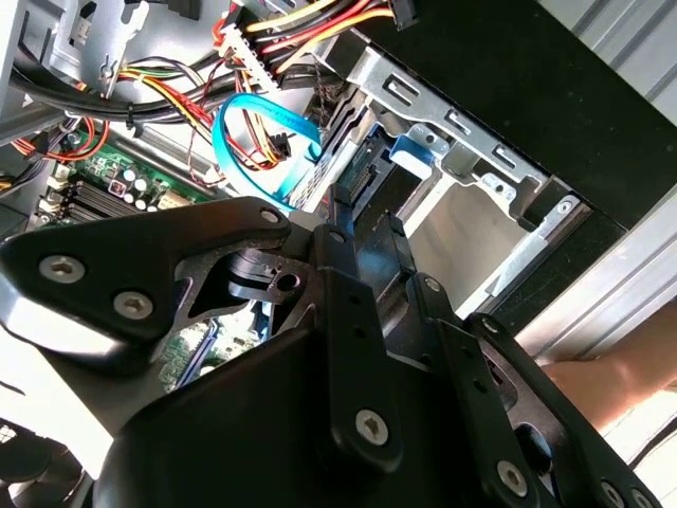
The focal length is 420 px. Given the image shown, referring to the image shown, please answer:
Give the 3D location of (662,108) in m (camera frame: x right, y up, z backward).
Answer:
(0.246, 0.109, -0.313)

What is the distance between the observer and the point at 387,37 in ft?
0.41

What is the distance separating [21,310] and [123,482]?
3.1 centimetres

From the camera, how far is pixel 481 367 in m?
0.09

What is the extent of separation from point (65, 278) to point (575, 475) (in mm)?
101

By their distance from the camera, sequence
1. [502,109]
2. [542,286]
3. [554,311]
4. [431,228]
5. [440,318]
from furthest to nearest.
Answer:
[554,311] → [431,228] → [542,286] → [502,109] → [440,318]

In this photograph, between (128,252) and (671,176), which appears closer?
(128,252)

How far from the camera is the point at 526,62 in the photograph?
0.13 m

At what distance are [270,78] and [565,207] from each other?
119 millimetres

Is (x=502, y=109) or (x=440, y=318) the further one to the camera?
(x=502, y=109)

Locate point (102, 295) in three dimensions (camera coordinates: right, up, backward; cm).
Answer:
(-3.8, -0.7, -6.7)

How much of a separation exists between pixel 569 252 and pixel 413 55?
98 millimetres

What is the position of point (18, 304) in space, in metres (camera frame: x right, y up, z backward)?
(-0.047, -0.008, -0.061)

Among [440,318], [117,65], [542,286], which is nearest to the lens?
[440,318]

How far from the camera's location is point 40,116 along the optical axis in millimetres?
243

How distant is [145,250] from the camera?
0.261ft

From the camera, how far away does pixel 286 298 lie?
0.11 m

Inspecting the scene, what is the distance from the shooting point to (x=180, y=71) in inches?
10.53

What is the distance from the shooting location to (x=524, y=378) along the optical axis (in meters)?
0.11

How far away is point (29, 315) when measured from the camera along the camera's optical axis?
6.2cm

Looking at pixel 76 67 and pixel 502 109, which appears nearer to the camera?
pixel 502 109

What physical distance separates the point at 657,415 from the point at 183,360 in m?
0.47

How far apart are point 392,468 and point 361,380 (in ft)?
0.05
